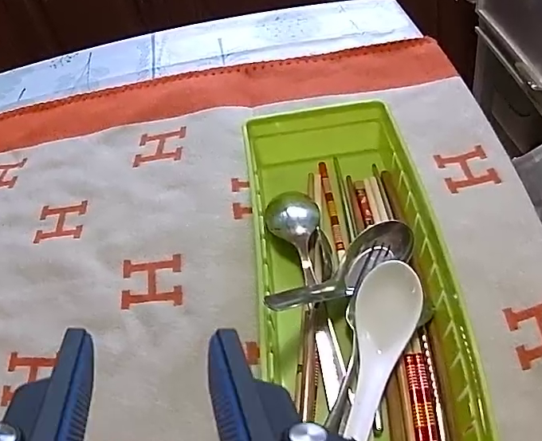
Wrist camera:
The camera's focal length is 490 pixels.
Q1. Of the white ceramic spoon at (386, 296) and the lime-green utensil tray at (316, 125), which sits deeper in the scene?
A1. the lime-green utensil tray

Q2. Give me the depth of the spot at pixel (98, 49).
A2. 59.4 cm

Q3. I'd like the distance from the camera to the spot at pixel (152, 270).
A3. 34.1 cm

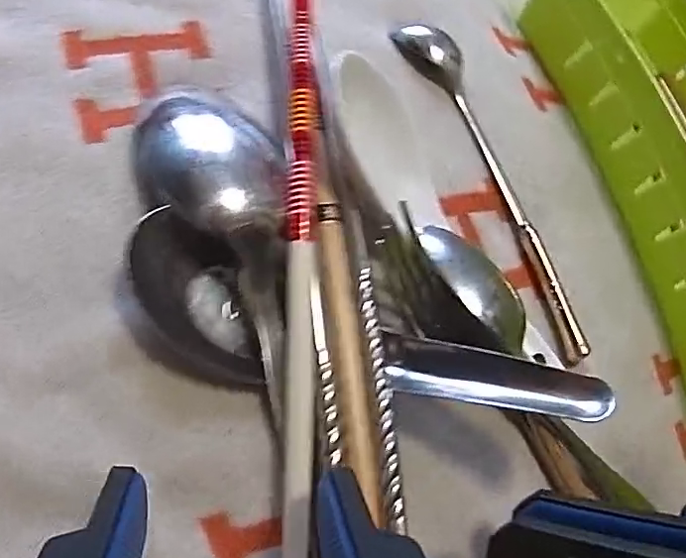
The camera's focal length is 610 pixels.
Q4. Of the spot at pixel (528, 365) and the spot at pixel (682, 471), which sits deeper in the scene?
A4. the spot at pixel (682, 471)

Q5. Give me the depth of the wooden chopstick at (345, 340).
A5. 14.5 cm

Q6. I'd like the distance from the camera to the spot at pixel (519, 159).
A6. 21.4 cm

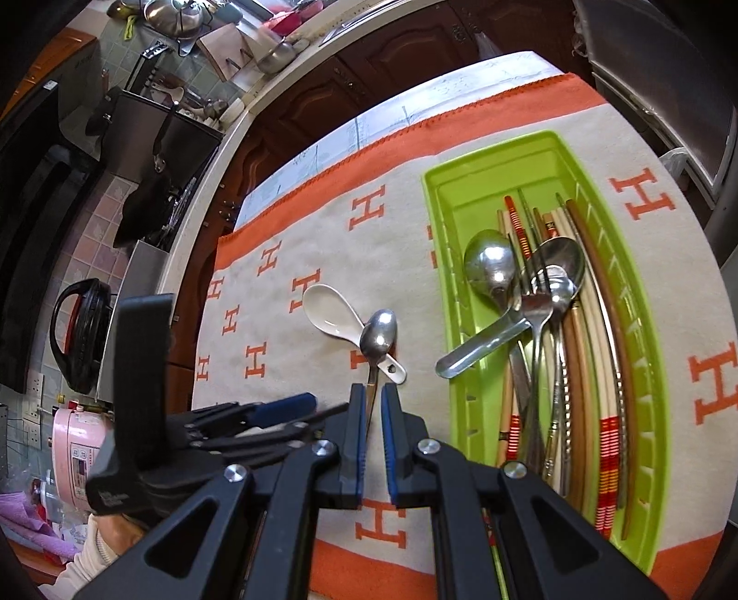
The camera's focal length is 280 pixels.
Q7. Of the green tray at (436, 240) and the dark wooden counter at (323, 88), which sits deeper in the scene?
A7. the dark wooden counter

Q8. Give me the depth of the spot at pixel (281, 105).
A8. 67.3 cm

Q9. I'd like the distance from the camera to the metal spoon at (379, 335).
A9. 21.5 cm

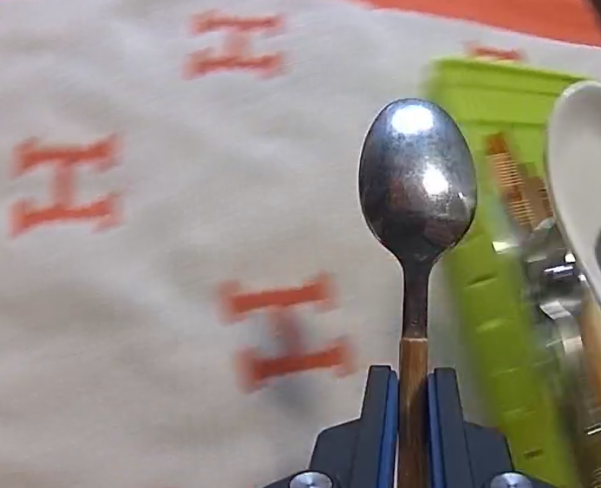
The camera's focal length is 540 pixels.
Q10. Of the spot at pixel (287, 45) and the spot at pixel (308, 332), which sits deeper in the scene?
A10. the spot at pixel (287, 45)

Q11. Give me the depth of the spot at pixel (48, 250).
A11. 20.0 cm

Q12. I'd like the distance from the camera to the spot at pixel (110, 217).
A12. 21.2 cm

